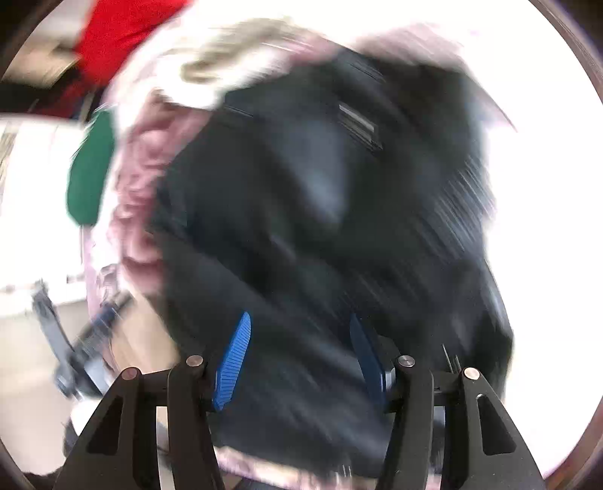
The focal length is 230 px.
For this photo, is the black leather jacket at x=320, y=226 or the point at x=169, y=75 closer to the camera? the black leather jacket at x=320, y=226
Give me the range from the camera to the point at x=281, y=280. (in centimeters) 23.0 cm
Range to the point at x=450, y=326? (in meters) 0.190 m
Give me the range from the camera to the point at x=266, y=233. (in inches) 9.2 in
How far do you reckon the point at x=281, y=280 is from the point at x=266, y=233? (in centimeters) 4.9 cm
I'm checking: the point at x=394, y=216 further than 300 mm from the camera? no
